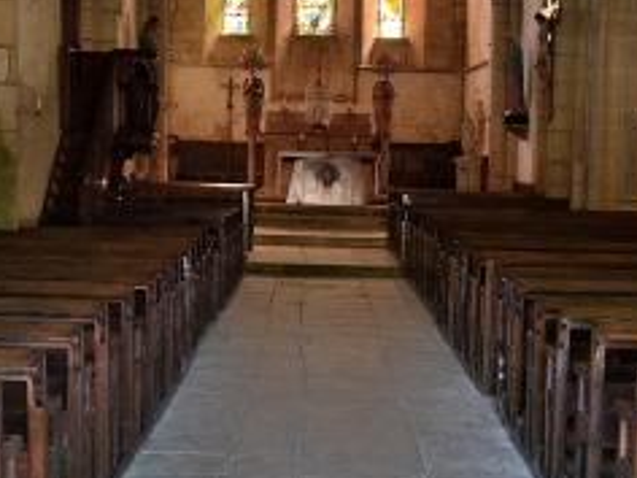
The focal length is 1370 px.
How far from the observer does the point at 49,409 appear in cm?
466

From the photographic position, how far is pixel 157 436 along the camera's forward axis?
267 inches

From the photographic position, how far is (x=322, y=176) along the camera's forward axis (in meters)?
23.7

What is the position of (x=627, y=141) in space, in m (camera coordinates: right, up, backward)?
(3.48, 1.10, -15.36)

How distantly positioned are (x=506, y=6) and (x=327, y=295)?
1087cm

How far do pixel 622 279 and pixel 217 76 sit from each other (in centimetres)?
2232

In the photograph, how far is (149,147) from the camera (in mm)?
13532

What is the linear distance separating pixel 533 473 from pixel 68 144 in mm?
7345

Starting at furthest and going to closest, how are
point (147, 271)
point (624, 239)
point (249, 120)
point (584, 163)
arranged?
point (249, 120) > point (584, 163) > point (624, 239) > point (147, 271)

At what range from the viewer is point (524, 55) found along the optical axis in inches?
857

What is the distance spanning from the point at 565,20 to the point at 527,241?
25.4 feet

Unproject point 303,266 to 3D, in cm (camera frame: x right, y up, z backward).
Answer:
(-16, -29, -1502)

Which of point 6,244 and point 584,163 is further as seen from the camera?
point 584,163

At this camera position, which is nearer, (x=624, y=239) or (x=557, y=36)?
(x=624, y=239)

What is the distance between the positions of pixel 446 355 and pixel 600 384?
456 centimetres

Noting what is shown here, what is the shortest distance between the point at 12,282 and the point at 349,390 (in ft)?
7.78

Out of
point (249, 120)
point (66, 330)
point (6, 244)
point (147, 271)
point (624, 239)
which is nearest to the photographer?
point (66, 330)

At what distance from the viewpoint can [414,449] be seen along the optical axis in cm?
657

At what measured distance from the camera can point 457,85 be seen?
2913 cm

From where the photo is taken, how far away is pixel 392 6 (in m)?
29.6

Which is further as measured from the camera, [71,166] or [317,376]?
[71,166]

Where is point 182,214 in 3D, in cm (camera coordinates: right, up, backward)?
(-127, 23, -1279)

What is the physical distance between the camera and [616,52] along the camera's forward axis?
1531cm
